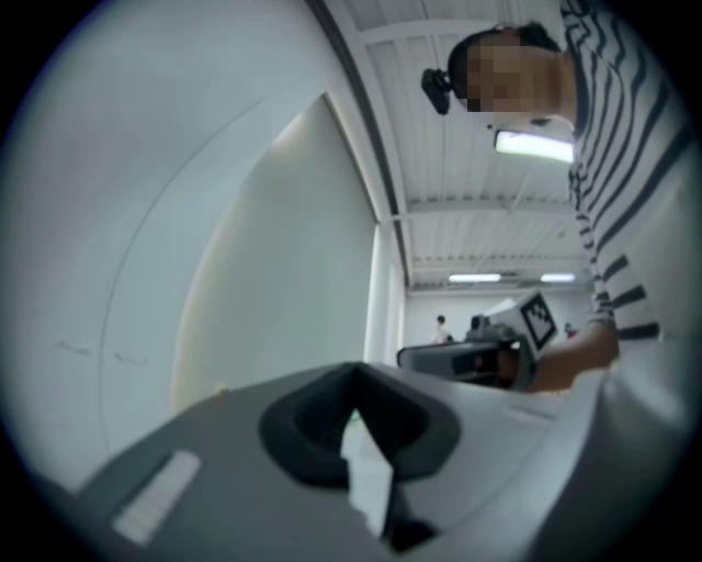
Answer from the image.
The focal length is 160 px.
I need to know: is the surface at (259, 144) over 0.12m from the camera? Answer in JSON. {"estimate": true}
In terms of distance to the camera, which is greater: the surface at (385, 233) or the surface at (290, 147)? Answer in JSON. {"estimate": "surface at (385, 233)"}
Distance from camera to the surface at (467, 227) minus distance to the surface at (249, 221): what is it in meters? Answer in JSON. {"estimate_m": 1.76}
Compute the depth of the surface at (408, 260) in camera coordinates. Answer in meters. Answer in JSON. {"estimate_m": 3.00}
I want to know how far the surface at (429, 259) is from the camera. Answer in meters. Answer in JSON. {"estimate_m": 3.21}
The surface at (408, 260) from the surface at (259, 144), distance in meters? Answer in JSON. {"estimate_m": 3.02}
Next, the distance between the surface at (249, 221) and the surface at (290, 147). Answer in meters. Answer in JSON. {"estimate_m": 0.40}
